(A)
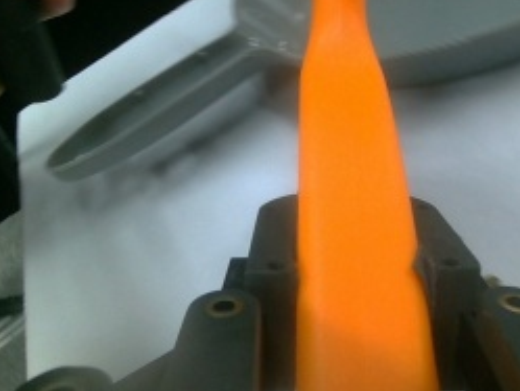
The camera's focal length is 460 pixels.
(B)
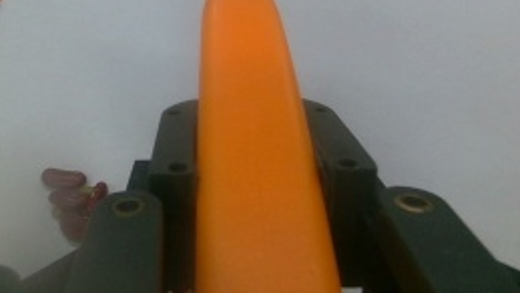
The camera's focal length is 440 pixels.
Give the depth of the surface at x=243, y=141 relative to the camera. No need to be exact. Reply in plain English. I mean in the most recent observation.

I'd say 0.08 m.

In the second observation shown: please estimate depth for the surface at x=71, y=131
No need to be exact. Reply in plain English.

0.17 m from the camera.

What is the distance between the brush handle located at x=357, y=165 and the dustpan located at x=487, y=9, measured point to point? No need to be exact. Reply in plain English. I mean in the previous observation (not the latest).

Straight line: 0.16 m.

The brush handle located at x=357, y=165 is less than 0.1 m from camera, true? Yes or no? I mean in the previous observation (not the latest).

yes

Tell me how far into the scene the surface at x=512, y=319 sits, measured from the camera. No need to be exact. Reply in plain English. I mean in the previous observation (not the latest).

The camera is 0.06 m from the surface at x=512, y=319.

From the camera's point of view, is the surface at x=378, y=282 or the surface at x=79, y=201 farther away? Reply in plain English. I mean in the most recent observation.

I think the surface at x=79, y=201.

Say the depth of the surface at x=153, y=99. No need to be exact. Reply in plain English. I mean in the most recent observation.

0.19 m from the camera.

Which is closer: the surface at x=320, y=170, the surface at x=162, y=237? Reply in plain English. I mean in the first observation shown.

The surface at x=320, y=170, I think.

